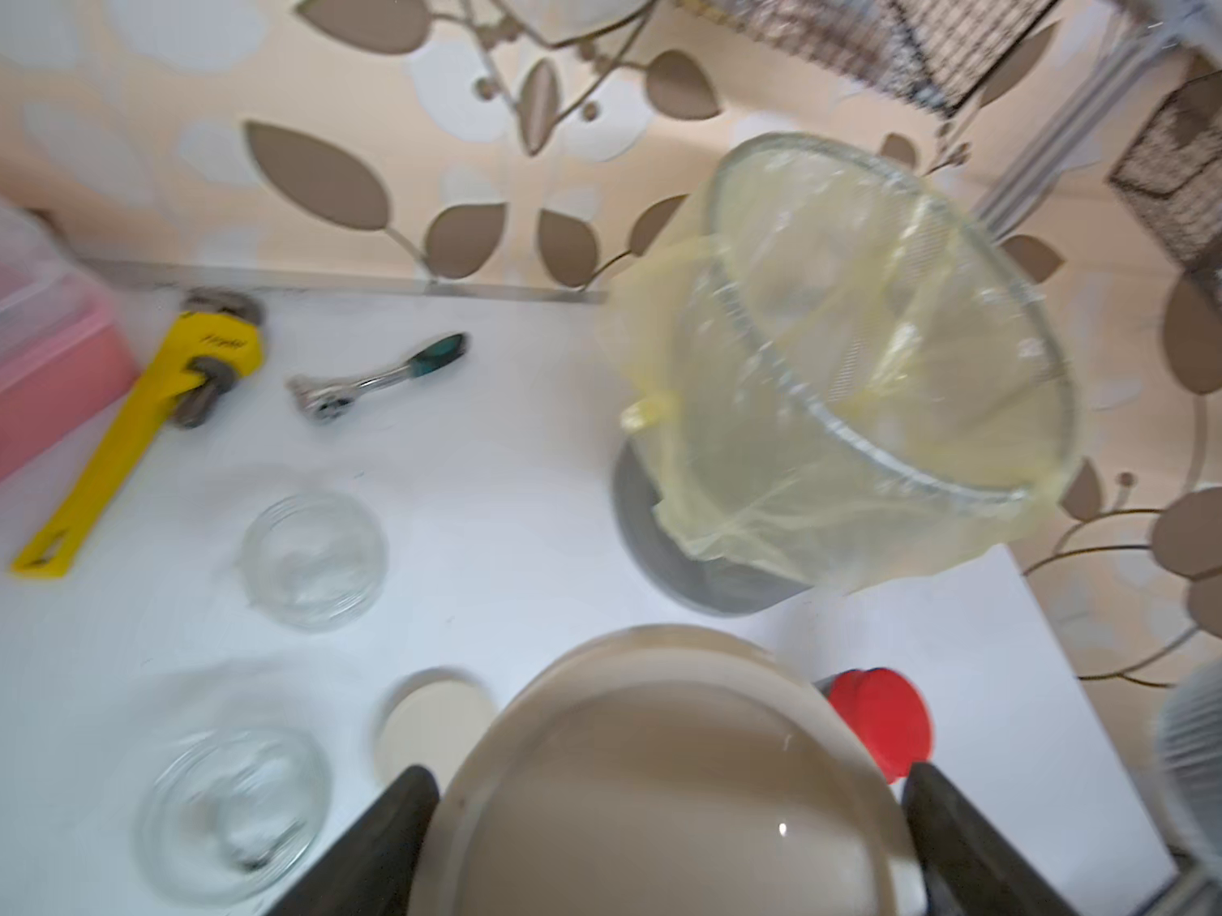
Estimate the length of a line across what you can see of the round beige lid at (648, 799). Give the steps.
Actual size ≈ 8.0 cm
Opposite edges: (442, 799), (893, 799)
Size in the image = 893 − 442 = 451 px
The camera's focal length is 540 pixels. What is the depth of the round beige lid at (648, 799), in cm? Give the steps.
Depth = focal length × actual size / size in the image = 540 × 8.0 / 451 = 9.6 cm
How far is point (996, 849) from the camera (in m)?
0.073
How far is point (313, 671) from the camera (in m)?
0.369
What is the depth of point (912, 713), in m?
0.372
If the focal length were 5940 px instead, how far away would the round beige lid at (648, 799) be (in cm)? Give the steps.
Depth = focal length × actual size / size in the image = 5940 × 8.0 / 451 = 105.4 cm
